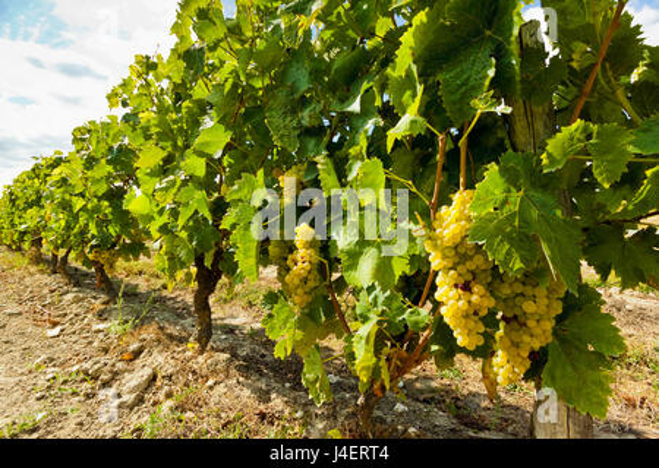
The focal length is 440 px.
From end to end, how long is the vine leaf seen at x=523, y=221 (inches)? Round it.
7
How far apart, point to point, are the wooden post seen at x=532, y=141 and the grape stem seen at x=432, y=217 (inches)? Round it.
7
Quick one: the grape stem seen at x=432, y=217 or the vine leaf seen at x=523, y=221, which is farther out from the camera?
grape stem
depth of the wooden post
Use inches. Round it.
25
